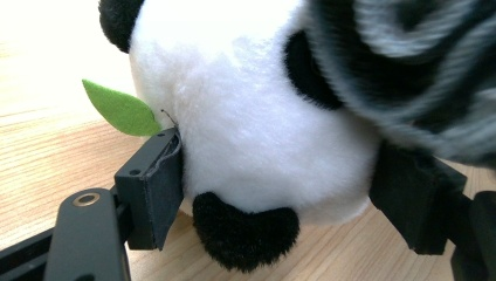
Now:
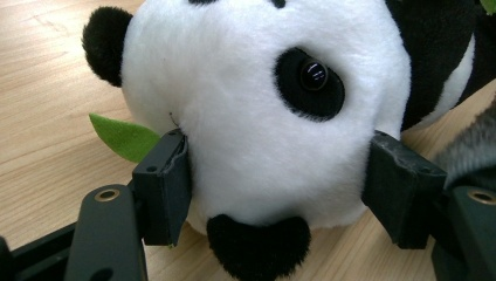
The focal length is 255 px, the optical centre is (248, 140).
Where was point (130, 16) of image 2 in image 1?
out of view
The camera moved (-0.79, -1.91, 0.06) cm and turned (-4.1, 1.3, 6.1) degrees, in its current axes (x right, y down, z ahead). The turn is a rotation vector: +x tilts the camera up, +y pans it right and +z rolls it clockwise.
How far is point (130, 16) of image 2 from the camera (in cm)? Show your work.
In image 1: out of view, so can't triangulate
Depth ≈ 9.4 cm
